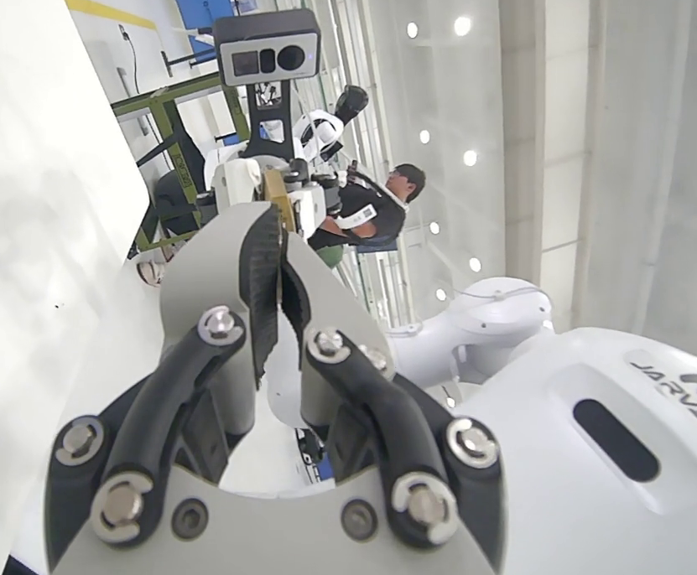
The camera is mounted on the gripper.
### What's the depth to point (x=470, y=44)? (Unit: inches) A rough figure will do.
Its depth is about 167 inches.

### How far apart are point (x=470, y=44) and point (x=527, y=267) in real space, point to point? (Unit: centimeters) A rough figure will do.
Just about 266 centimeters.

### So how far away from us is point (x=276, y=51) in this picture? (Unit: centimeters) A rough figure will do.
Roughly 23 centimeters.

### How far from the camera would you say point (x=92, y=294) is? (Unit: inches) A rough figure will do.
Maybe 15 inches.

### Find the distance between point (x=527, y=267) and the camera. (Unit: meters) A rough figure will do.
About 5.12 meters from the camera.

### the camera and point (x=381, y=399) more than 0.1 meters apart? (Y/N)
N

